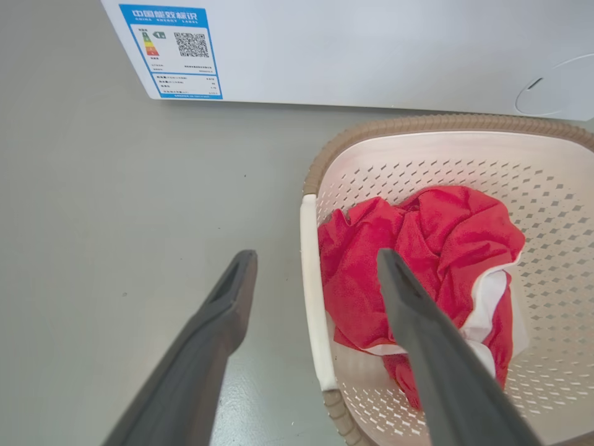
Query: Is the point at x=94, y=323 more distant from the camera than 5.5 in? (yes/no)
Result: Yes
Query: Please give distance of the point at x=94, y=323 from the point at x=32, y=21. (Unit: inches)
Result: 13.6 in
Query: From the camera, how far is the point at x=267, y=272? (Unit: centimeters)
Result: 33.0 cm
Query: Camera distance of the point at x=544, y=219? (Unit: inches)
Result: 11.3 in
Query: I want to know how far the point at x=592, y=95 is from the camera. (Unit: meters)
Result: 0.313 m
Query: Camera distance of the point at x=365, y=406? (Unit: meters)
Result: 0.250 m
